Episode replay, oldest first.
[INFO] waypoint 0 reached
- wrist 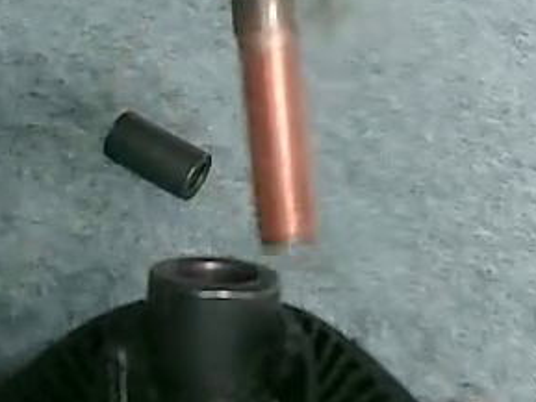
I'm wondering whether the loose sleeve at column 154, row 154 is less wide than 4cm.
yep

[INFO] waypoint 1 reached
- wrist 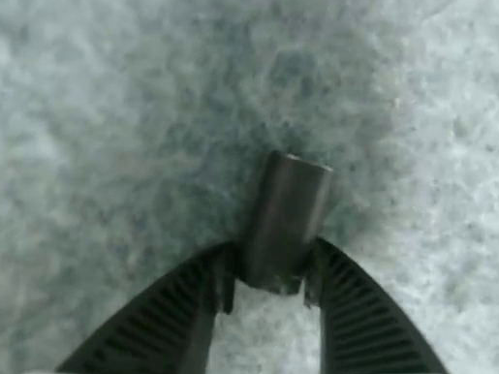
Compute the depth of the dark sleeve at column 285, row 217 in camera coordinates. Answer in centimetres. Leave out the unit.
10.2

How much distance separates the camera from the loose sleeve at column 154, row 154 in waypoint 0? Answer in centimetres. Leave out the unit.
27.9

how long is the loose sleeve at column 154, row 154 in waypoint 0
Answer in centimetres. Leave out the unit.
3.6

